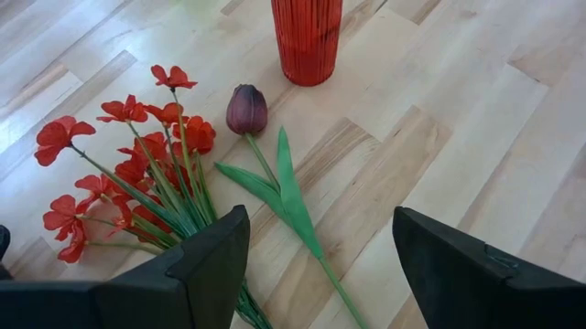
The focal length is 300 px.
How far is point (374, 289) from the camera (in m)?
0.22
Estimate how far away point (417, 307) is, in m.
0.22
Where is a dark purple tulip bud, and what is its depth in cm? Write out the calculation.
Pixel: (247, 113)
Edge pixels: (246, 85), (246, 132)
Size in the image = 132 − 85 = 47 px
Physical size ≈ 4.0 cm
Distance from the camera = focal length × physical size / size in the image = 300 × 4.0 / 47 = 25.5 cm
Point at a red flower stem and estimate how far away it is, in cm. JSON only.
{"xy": [137, 247], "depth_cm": 23.8}
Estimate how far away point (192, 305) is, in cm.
6.2
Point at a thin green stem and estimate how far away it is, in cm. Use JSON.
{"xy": [330, 273], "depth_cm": 22.5}
